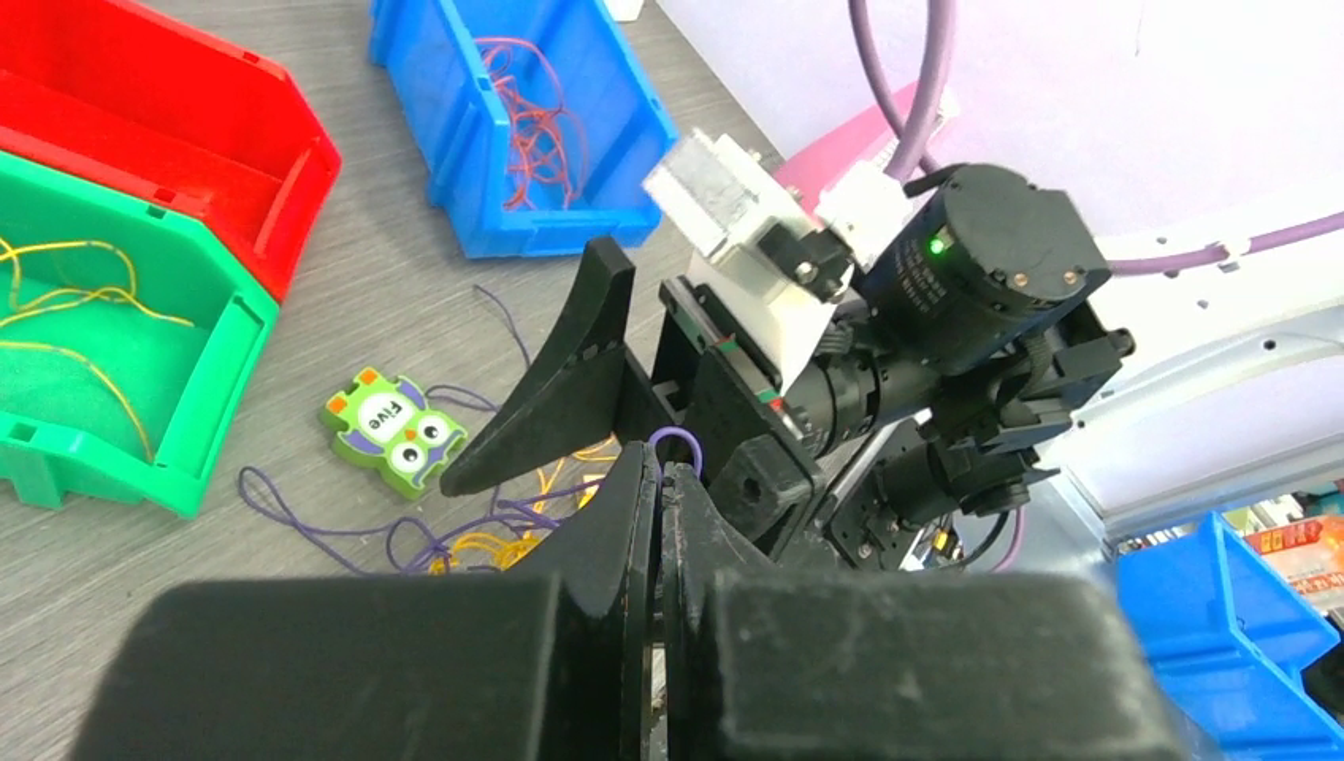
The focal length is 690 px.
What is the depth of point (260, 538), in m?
0.338
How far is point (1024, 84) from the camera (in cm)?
68.5
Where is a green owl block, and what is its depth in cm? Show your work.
Pixel: (398, 436)
Opposite edges: (360, 465), (422, 392)
Size in pixels = √((422 − 360)² + (465 − 392)²) = 96 px
Physical size ≈ 5.3 cm
Distance = focal length × physical size / size in pixels = 690 × 5.3 / 96 = 38.1 cm
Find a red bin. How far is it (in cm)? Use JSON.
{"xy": [151, 110], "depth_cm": 39.1}
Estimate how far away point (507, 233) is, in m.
0.454
